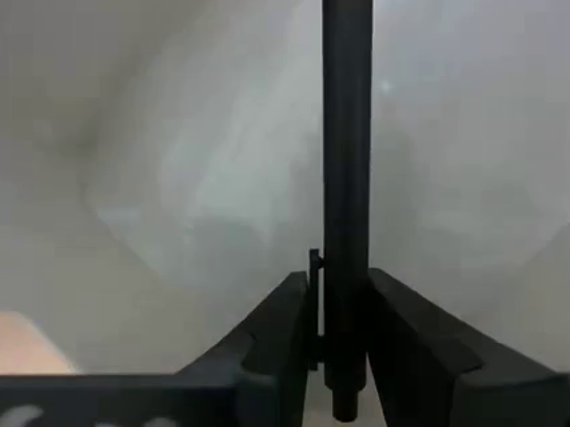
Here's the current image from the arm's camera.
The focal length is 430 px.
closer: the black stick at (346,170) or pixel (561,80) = the black stick at (346,170)
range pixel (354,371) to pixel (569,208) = 111 millimeters
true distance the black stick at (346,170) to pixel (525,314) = 96 millimeters
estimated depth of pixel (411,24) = 163 millimeters
